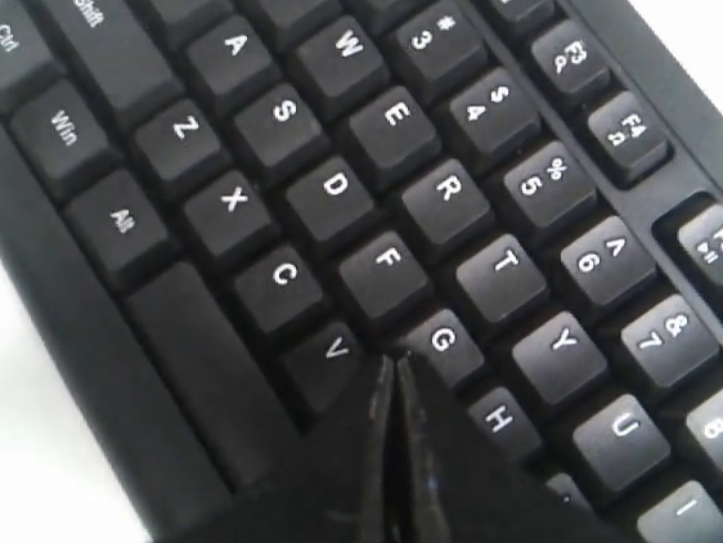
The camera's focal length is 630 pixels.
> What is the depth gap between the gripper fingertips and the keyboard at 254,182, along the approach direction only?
29 millimetres.
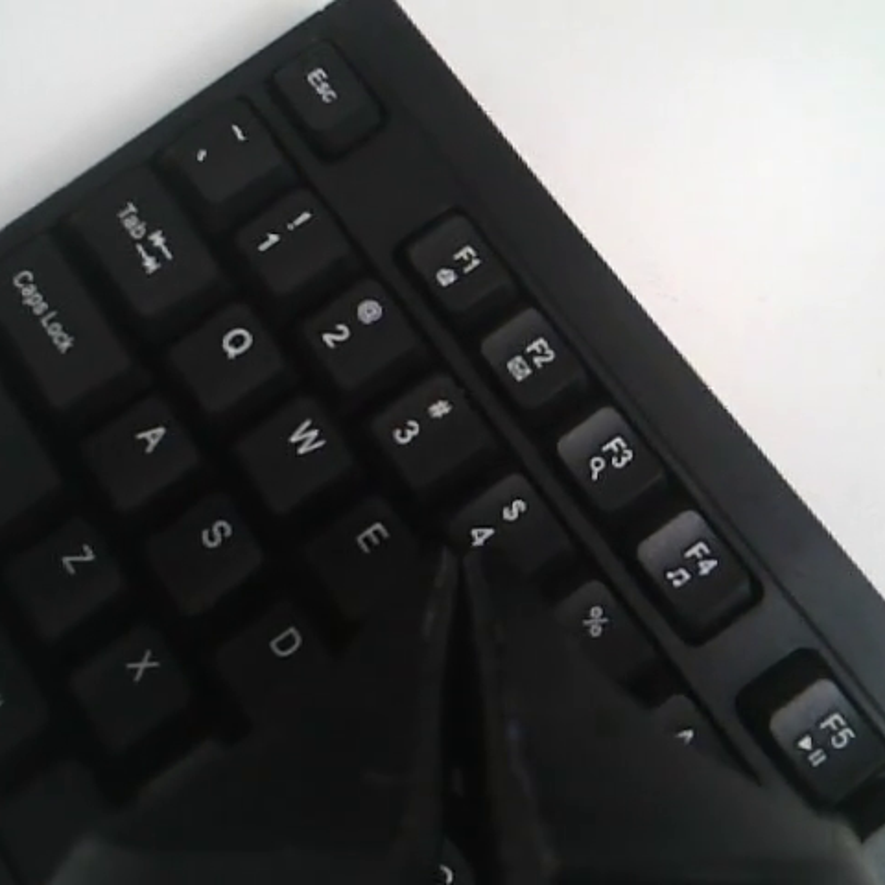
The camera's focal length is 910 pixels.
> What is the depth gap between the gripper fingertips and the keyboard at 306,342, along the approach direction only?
36 millimetres.
